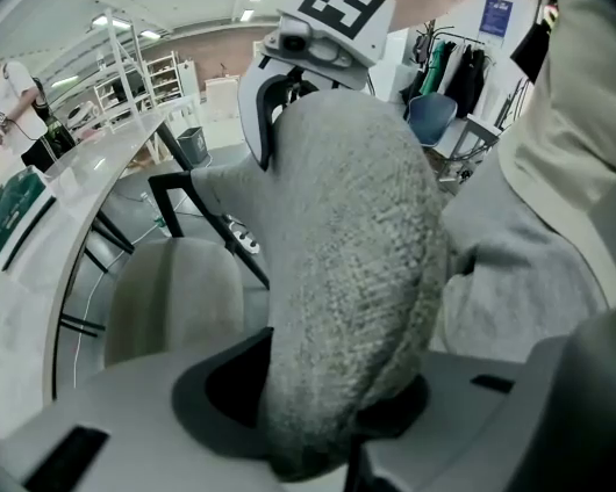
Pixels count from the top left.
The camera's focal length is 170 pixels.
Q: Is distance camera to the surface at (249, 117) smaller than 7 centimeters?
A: no
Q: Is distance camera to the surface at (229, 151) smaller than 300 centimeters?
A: yes
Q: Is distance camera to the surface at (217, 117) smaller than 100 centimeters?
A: no
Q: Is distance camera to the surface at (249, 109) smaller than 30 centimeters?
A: yes
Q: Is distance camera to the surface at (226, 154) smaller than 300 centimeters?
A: yes
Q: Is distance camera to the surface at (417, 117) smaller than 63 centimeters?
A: no
